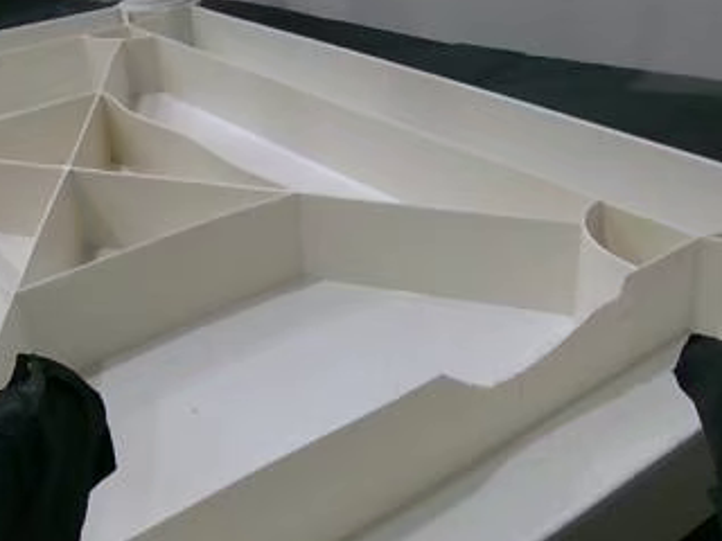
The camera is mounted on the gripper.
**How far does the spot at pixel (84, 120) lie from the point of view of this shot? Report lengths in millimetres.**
407 millimeters or so.

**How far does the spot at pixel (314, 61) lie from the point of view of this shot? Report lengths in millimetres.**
466 millimeters or so.

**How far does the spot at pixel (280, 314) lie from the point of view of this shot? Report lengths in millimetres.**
293 millimeters or so.

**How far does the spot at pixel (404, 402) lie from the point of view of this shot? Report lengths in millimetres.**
196 millimeters or so.

